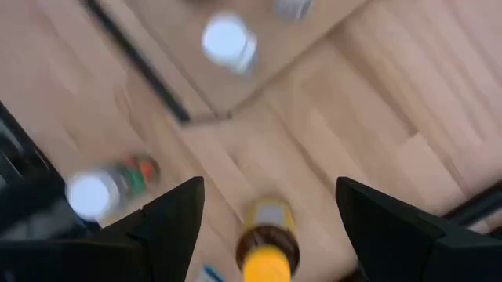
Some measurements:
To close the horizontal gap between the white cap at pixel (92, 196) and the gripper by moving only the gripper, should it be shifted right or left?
left

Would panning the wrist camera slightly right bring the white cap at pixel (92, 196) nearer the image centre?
no

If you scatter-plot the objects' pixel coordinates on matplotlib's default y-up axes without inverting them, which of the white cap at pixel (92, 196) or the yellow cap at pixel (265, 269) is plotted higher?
the yellow cap

